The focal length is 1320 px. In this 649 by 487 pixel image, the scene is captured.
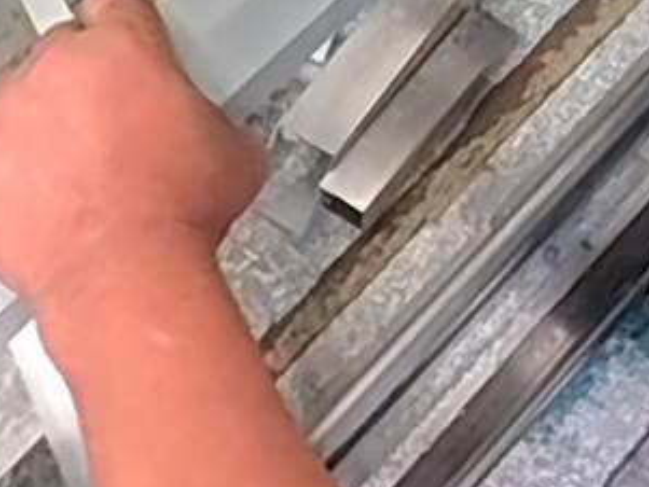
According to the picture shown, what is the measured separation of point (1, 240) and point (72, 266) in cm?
3.9

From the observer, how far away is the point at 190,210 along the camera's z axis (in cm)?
44.5

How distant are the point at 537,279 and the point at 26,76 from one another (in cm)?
49.1

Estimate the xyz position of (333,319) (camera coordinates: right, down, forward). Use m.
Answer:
(0.007, 0.050, 0.897)

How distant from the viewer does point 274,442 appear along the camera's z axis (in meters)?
0.371

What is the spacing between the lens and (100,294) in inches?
16.26

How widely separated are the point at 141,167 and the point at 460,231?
47.5cm

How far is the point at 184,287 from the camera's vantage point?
15.95 inches

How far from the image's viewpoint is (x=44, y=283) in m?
0.436

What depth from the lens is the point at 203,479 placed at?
0.356 m

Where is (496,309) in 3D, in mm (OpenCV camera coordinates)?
(113, 42, 867)

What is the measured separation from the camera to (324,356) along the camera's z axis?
34.76 inches

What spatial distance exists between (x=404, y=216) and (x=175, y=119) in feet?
1.613

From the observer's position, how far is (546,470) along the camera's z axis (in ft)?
3.581

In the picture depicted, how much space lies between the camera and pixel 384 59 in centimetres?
97.8

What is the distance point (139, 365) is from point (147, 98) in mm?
103

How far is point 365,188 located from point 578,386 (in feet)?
0.968

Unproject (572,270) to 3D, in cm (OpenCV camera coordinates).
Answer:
(16.7, 1.8, 88.8)
